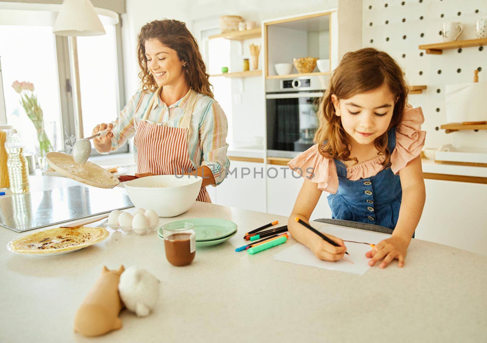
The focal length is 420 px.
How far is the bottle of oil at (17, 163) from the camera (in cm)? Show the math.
Opposite edges: (14, 133), (20, 193)
True size ≈ 27.4 cm
Size in pixels = sqrt((20 - 14)^2 + (193 - 133)^2) = 60 px
Distance from the camera = focal length * true size / size in pixels = 420 * 27.4 / 60 = 191.8 cm
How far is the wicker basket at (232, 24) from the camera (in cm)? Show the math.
Opposite edges: (219, 20), (243, 20)
True size ≈ 21.0 cm
Size in pixels = 243 - 219 = 24 px
Distance from the camera = focal length * true size / size in pixels = 420 * 21.0 / 24 = 367.5 cm
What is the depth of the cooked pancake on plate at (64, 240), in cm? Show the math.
Opposite edges: (8, 246), (109, 234)
True size ≈ 28.0 cm
Size in pixels = sqrt((109 - 8)^2 + (246 - 234)^2) = 102 px
Distance from the camera = focal length * true size / size in pixels = 420 * 28.0 / 102 = 115.3 cm
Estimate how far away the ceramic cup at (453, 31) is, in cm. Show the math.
Opposite edges: (442, 31), (462, 31)
True size ≈ 12.8 cm
Size in pixels = 462 - 442 = 20 px
Distance from the camera = focal length * true size / size in pixels = 420 * 12.8 / 20 = 268.8 cm
